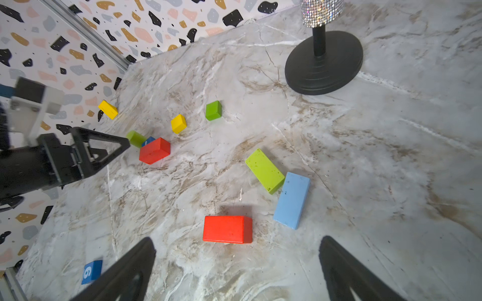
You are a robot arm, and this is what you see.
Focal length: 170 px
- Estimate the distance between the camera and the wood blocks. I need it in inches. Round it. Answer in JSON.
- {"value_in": 8}
